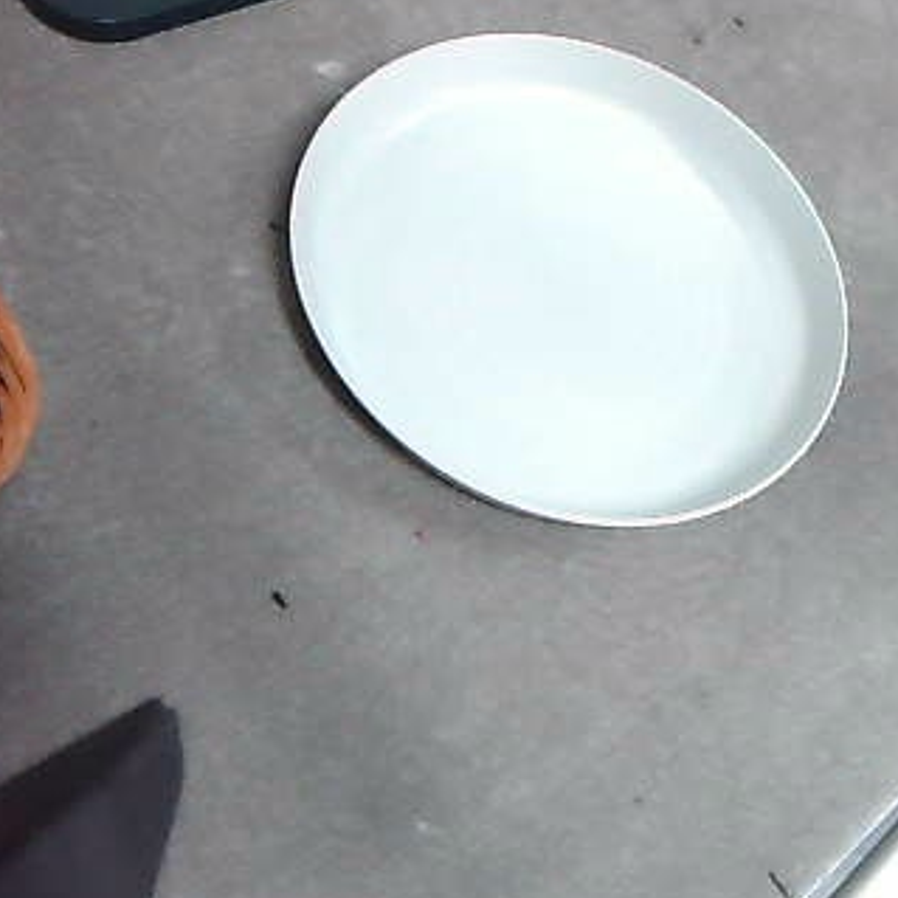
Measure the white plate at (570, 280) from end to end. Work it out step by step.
Actual size ≈ 18.7 cm
Endpoints: (368, 80), (770, 482)
Size in the image = √((770 - 368)² + (482 - 80)²) = 569 px
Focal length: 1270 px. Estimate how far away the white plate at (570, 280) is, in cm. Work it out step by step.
Depth = focal length · actual size / size in the image = 1270 · 18.7 / 569 = 41.7 cm
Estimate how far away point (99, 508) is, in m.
0.343
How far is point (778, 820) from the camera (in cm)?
36.8
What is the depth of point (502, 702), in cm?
35.6
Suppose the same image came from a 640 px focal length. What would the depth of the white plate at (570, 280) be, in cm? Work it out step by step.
Depth = focal length · actual size / size in the image = 640 · 18.7 / 569 = 21.0 cm
